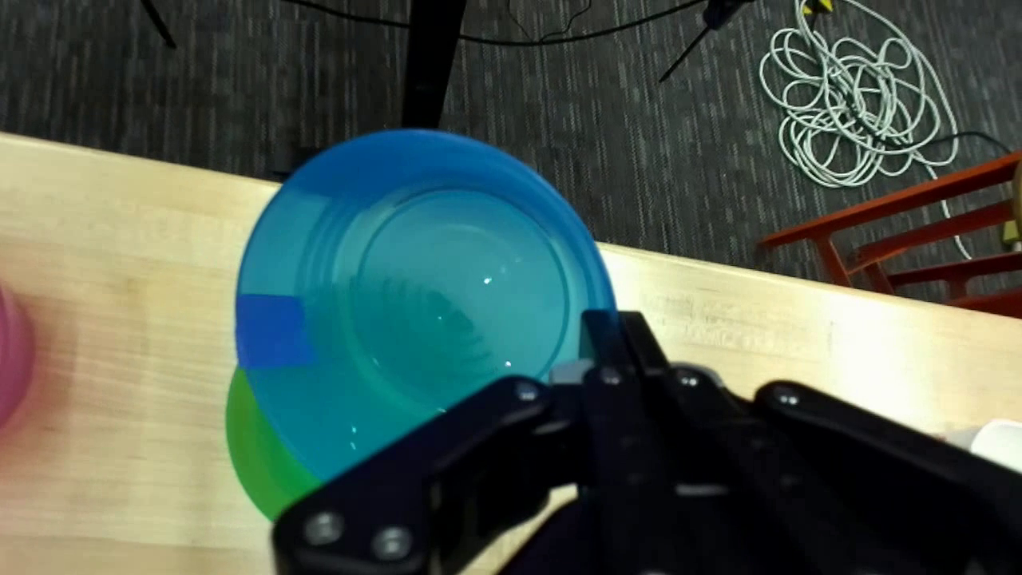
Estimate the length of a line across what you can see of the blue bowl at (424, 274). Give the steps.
Actual span ≈ 11.1 cm
Opposite edges: (238, 356), (565, 203)
Span in pixels = √((565 − 238)² + (356 − 203)²) = 361 px
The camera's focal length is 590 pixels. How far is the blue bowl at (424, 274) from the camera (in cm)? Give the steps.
Distance from the camera = focal length × actual span / span in pixels = 590 × 11.1 / 361 = 18.1 cm
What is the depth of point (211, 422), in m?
0.29
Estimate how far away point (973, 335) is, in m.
0.40
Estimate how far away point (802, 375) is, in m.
0.36
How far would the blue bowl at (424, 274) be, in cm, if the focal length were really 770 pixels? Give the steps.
Distance from the camera = focal length × actual span / span in pixels = 770 × 11.1 / 361 = 23.7 cm
